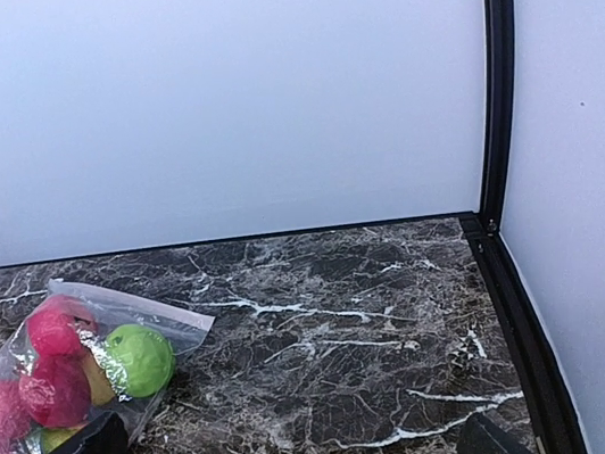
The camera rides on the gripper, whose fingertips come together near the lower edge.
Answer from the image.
| tool tip to the green fruit at (141, 351) | 12.3in |
